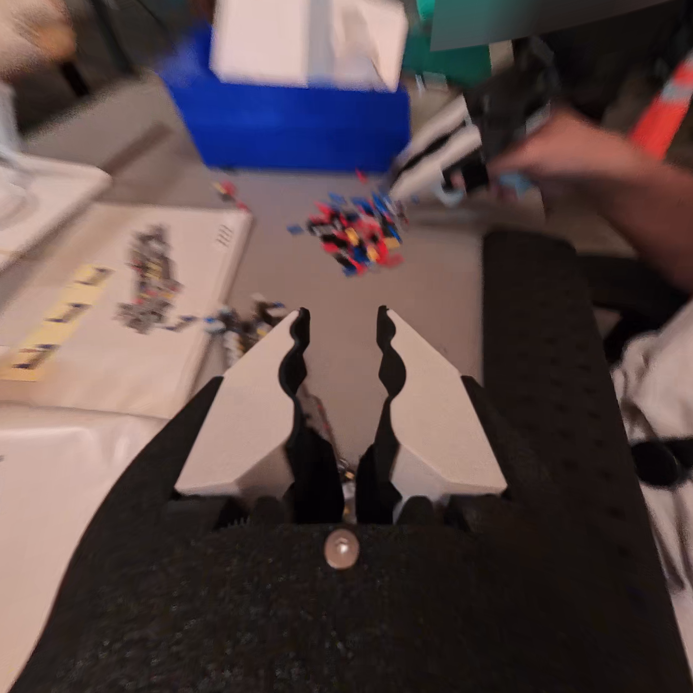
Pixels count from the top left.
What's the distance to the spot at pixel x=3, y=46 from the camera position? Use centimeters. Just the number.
25.1
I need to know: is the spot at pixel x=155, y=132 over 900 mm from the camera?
No.
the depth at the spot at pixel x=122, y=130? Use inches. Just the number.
18.0
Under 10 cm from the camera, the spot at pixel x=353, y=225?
No.
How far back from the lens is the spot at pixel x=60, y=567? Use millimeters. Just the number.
169
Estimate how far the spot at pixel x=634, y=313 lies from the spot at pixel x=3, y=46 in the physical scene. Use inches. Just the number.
26.4
